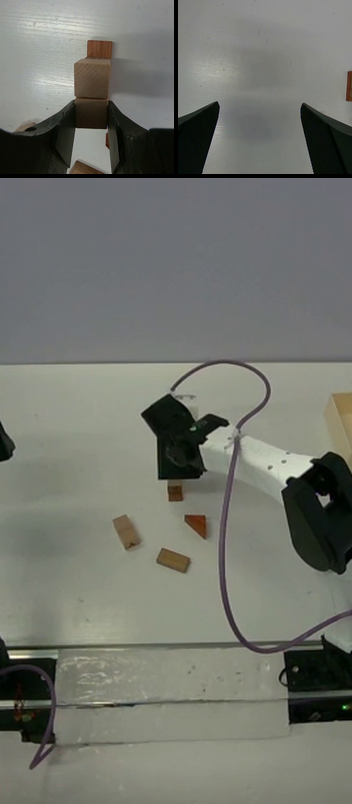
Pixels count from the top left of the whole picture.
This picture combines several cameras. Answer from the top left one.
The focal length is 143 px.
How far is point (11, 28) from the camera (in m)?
0.185
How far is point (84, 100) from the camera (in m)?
0.127
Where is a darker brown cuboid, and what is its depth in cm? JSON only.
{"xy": [91, 113], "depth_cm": 13.0}
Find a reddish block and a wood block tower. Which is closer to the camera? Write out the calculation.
Reddish block: pixel (99, 49), depth: about 17.1 cm
Wood block tower: pixel (91, 77), depth: about 12.1 cm
Depths: 12.1 < 17.1
Closer: wood block tower
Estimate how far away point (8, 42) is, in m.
0.192
